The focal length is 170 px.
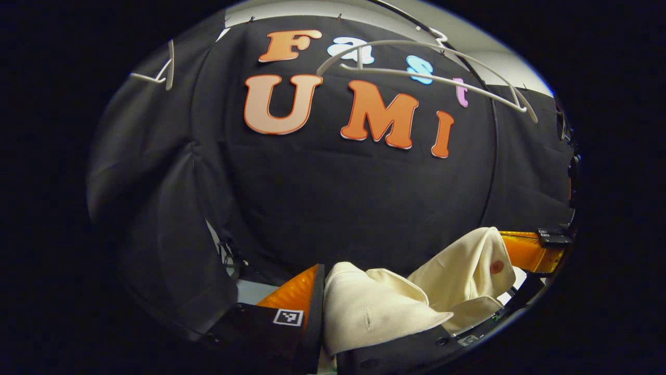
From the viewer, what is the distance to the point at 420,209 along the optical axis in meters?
0.709

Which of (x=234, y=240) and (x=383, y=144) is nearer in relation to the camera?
(x=383, y=144)

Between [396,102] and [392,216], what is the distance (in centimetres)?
57.8

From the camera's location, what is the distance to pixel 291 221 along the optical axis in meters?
0.744

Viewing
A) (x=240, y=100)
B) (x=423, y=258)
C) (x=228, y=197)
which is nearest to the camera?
(x=240, y=100)

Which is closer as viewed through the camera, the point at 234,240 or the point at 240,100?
the point at 240,100

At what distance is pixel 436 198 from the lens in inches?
26.95

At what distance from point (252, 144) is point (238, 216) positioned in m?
0.412

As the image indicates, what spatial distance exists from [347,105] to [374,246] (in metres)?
0.764

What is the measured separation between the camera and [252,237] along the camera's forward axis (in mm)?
796

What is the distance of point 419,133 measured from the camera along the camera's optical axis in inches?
23.73

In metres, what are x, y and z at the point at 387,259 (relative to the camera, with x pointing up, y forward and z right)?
(-0.456, 0.836, 0.317)

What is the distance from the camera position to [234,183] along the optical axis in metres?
0.666

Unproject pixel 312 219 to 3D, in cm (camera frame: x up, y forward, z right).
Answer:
(-15.3, 74.1, -8.8)

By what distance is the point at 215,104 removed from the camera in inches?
19.46

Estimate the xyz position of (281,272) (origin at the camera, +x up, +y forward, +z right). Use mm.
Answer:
(-594, 899, -320)

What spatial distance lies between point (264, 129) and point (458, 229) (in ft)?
3.740

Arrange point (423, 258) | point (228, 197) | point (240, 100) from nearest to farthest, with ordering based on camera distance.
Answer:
point (240, 100), point (228, 197), point (423, 258)

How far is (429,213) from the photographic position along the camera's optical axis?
71.6 cm

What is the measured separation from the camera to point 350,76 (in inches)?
20.79

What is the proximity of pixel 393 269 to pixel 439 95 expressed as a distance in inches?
43.22

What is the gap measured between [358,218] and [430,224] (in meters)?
0.394
